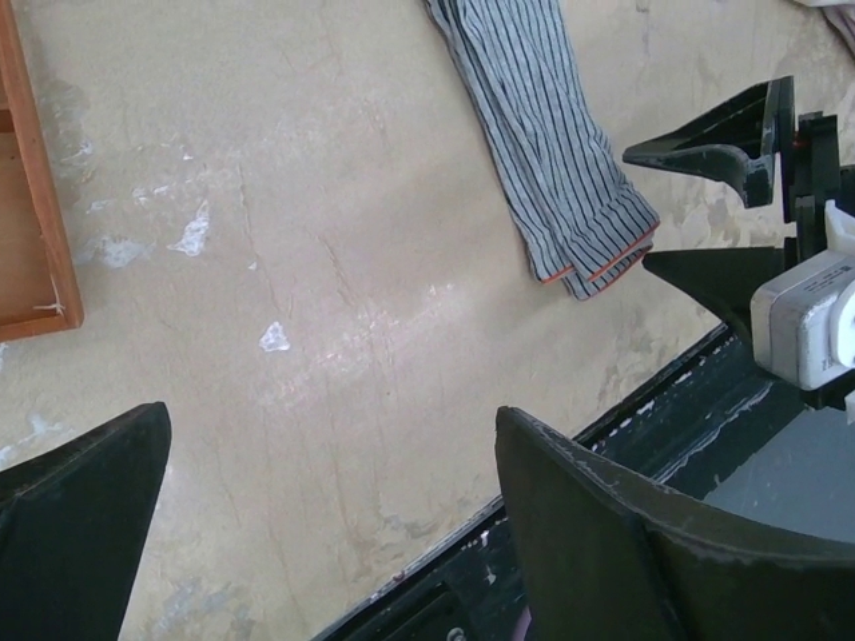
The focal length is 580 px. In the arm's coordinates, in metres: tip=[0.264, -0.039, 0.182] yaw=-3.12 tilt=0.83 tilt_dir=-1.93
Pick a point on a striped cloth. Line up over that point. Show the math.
Striped cloth: at (585, 219)
Where the gripper would land: (219, 341)
Offset right in the picture: about 0.244 m
Offset up in the picture: about 0.075 m
Picture right, in the arm's axes = (cos(yaw), sin(yaw)) = (cos(-3.12), sin(-3.12)) = (-1.000, -0.022)
Picture up, in the arm's axes = (-sin(yaw), cos(yaw)) = (0.022, -1.000)
Move = offset right * picture right + offset up * picture up = 0.244 * (-1.000, -0.022) + 0.075 * (0.022, -1.000) = (-0.242, -0.080) m
Goal = tip + move = (0.264, -0.039) + (-0.242, -0.080) = (0.022, -0.119) m
Length of the move = sqrt((-0.242)^2 + (-0.080)^2) = 0.255 m
Lined up already (within 0.02 m)? 0.255 >= 0.02, so no
